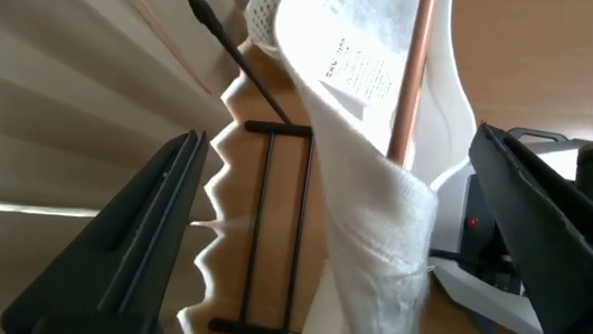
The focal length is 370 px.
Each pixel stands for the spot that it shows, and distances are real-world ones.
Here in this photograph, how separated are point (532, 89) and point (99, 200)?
1428 millimetres

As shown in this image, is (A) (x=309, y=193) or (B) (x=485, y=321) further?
(A) (x=309, y=193)

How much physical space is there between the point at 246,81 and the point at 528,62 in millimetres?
1100

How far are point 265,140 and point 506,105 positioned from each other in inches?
36.06

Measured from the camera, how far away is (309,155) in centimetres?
139.4

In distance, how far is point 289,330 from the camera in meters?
1.306

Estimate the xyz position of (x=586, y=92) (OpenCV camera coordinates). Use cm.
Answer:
(102.5, -26.3, 123.0)

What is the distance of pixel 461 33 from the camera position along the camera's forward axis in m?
1.383

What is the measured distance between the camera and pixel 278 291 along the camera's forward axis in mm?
1344

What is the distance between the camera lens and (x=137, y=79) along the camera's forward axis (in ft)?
3.205

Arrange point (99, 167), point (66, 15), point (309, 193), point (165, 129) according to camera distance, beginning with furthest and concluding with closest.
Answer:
1. point (309, 193)
2. point (165, 129)
3. point (99, 167)
4. point (66, 15)

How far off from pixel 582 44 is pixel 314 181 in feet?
3.606

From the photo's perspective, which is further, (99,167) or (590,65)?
(590,65)

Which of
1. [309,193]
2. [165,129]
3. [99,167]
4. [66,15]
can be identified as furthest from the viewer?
[309,193]

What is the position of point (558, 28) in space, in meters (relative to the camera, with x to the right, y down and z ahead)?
(0.979, -0.516, 1.297)

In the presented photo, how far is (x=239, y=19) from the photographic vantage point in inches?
58.63

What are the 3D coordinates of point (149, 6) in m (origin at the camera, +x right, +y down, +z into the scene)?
(-0.388, -0.425, 0.963)

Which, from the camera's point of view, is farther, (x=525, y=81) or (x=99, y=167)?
(x=525, y=81)

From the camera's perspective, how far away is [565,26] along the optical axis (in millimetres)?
1293

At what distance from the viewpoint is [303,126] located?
1.412 metres

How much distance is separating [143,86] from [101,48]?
0.192 metres

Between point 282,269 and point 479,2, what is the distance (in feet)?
4.232

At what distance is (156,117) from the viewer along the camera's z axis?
111.5 centimetres
